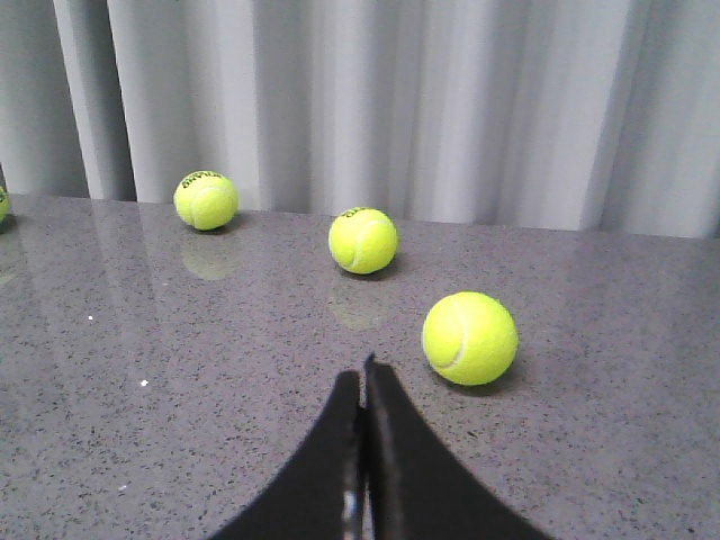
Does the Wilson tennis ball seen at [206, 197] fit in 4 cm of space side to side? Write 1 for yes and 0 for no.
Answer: 0
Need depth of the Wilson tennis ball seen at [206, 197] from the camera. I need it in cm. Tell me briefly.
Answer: Roughly 60.3 cm from the viewpoint.
